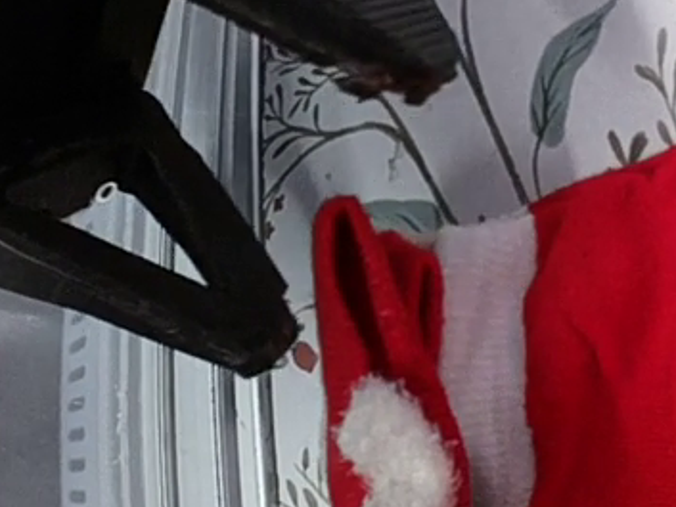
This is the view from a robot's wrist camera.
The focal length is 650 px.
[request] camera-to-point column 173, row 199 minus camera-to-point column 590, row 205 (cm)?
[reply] 4.4 centimetres.
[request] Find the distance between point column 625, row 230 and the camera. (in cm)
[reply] 8.1 centimetres.
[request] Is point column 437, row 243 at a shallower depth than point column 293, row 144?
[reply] Yep.
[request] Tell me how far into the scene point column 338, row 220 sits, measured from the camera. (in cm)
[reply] 9.0 centimetres.
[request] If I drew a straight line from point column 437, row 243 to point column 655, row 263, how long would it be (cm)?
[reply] 3.6 centimetres.
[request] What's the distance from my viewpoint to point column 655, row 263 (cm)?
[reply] 7.7 centimetres.
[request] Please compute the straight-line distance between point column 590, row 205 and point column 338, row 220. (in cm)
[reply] 3.6 centimetres.
